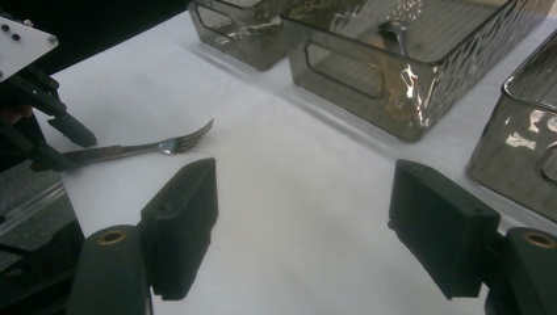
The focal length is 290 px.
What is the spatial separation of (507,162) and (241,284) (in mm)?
185

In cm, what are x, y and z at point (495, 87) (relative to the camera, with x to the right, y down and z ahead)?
(20.1, -6.5, 26.1)

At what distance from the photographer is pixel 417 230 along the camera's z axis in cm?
8.6

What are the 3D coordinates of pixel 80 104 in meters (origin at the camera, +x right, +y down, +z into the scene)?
(-0.256, -0.069, 0.367)

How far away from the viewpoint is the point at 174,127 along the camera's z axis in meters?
0.305

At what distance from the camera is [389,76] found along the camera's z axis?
207 millimetres

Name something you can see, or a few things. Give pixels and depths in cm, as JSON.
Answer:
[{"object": "fork", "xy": [163, 145], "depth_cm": 28.8}]

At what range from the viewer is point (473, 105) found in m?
0.252

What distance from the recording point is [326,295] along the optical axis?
0.573 feet

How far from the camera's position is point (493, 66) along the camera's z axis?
10.62 inches

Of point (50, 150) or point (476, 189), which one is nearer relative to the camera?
point (476, 189)

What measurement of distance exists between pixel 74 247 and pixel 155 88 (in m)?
0.202

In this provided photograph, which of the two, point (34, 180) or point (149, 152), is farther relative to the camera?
point (34, 180)

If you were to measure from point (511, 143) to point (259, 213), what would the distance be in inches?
6.63

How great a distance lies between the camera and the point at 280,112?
29.2cm

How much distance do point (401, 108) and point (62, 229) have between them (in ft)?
1.269

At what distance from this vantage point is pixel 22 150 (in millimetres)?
243
